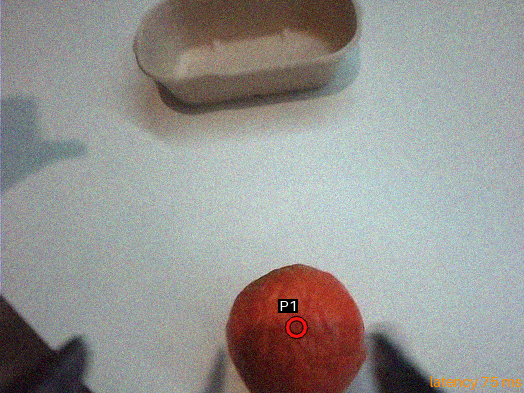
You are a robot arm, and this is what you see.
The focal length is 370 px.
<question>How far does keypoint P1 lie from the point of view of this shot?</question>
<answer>17.4 centimetres</answer>
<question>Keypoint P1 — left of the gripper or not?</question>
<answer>No</answer>
